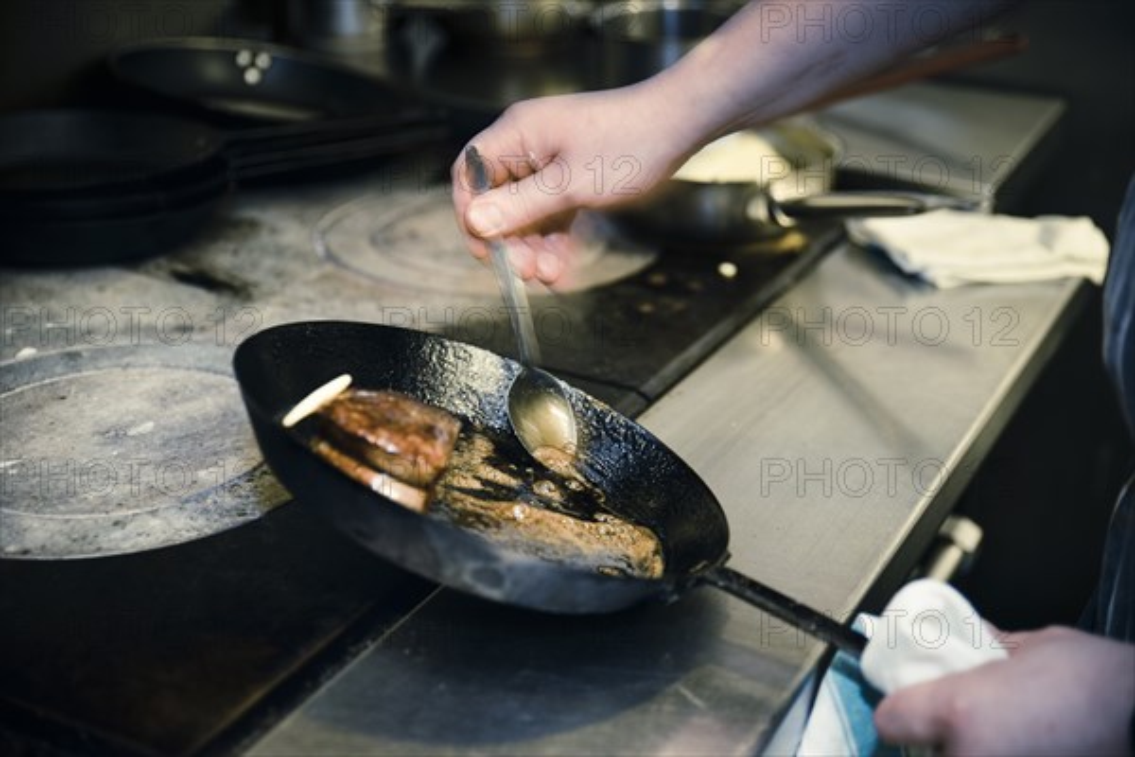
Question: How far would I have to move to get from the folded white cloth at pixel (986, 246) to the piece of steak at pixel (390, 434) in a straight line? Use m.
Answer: Best guess: 0.65 m.

